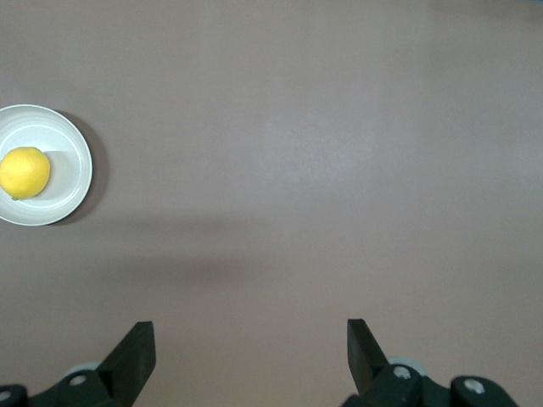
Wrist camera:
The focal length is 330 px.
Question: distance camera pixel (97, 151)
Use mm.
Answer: 558 mm.

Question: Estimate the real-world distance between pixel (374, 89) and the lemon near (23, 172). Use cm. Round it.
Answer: 59 cm.

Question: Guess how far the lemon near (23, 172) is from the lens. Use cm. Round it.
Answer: 50 cm.

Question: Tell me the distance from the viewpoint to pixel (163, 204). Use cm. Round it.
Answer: 57 cm.

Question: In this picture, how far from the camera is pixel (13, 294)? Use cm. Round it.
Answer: 56 cm.

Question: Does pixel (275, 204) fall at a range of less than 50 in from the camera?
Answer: Yes.

